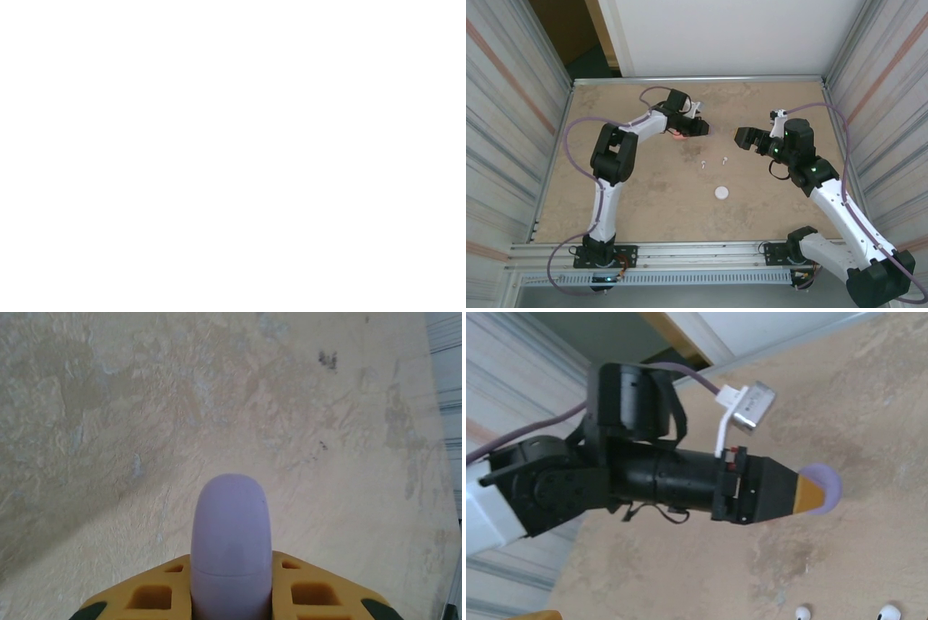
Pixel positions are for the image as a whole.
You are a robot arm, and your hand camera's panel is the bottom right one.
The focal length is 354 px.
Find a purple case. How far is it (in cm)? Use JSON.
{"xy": [830, 483], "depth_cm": 33.8}
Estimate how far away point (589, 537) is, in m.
0.71
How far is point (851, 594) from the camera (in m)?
0.34
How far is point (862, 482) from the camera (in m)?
0.38
